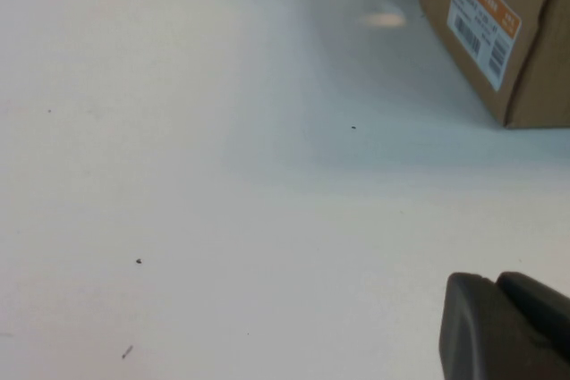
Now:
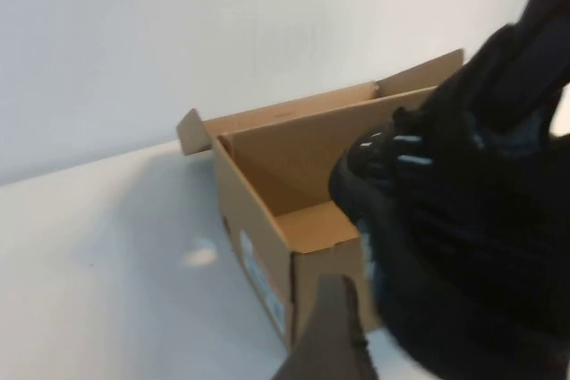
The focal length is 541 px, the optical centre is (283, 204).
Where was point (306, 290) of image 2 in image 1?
[562, 1]
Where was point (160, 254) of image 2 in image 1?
[338, 7]
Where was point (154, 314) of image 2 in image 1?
[322, 53]
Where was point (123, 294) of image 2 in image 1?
[290, 31]
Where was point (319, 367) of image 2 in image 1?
on the gripper
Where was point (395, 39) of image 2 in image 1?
out of view
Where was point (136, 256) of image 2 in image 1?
[309, 4]
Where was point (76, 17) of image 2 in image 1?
out of view
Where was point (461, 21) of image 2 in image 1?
out of view
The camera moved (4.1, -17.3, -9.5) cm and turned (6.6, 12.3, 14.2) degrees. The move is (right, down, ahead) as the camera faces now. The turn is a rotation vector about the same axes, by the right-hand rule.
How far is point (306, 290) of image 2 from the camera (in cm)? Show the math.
In image 1: (562, 1)
Lens distortion: small
Without the rotation = (562, 1) rotated by (-6.6, -12.3, -14.2) degrees = (378, 39)
Shift in y = 39 - 290 = -251 px
Pixels from centre = 39 - 204 = -165 px
Depth = (focal length * move down - pixels from centre * move ahead) / shift = (541 * (-17.3) - (-165) * (-9.5)) / (-251) = (-9359.3 - 1567.5) / (-251) = -10926.8 / (-251) = 43.5 cm
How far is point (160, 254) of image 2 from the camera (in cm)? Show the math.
In image 1: (338, 7)
Lens distortion: small
Without the rotation = (338, 7) rotated by (-6.6, -12.3, -14.2) degrees = (181, 80)
Shift in y = 80 - 254 = -174 px
Pixels from centre = 80 - 204 = -124 px
Depth = (focal length * move down - pixels from centre * move ahead) / shift = (541 * (-17.3) - (-124) * (-9.5)) / (-174) = (-9359.3 - 1178) / (-174) = -10537.3 / (-174) = 60.6 cm
